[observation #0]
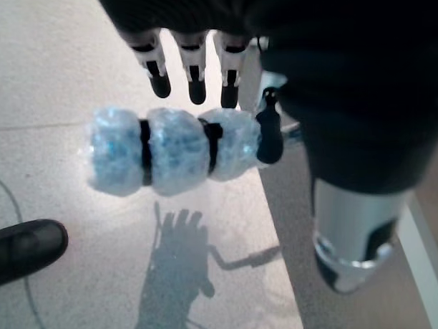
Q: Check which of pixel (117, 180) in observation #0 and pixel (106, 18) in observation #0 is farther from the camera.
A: pixel (106, 18) in observation #0
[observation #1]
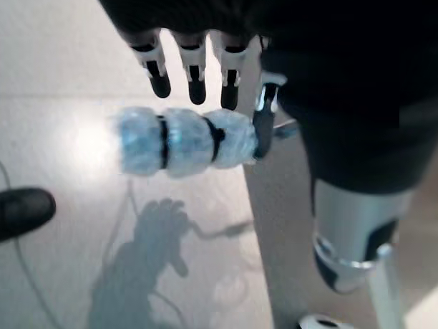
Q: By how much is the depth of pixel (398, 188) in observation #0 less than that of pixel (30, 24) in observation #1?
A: 333 millimeters
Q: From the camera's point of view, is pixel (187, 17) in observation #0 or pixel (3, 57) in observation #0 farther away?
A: pixel (3, 57) in observation #0
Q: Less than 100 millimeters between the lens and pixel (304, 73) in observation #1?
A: yes
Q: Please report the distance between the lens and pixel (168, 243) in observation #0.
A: around 368 millimeters
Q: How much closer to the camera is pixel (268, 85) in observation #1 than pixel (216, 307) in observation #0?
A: 241 millimeters
